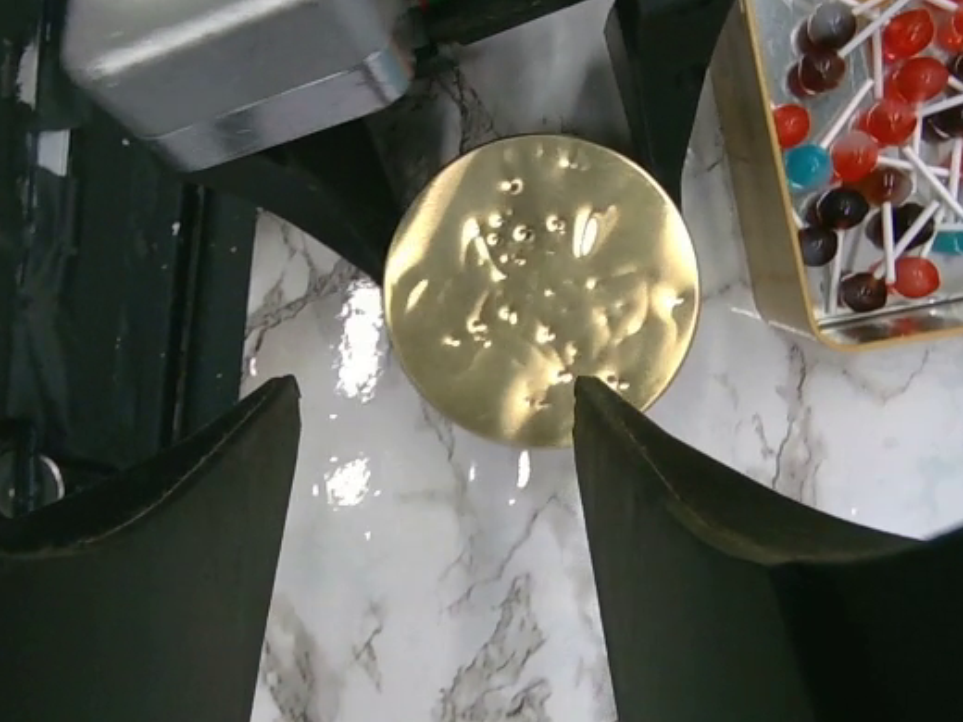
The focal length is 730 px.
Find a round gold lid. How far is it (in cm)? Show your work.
Location: (543, 269)
Opposite edges: (398, 357), (681, 219)
Apparent size = √((681 - 398)² + (357 - 219)²) = 315 px
Actual size ≈ 8.0 cm
Depth = focal length × actual size / apparent size = 730 × 8.0 / 315 = 18.5 cm
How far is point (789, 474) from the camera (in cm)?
25.2
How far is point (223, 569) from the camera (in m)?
0.101
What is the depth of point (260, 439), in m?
0.119
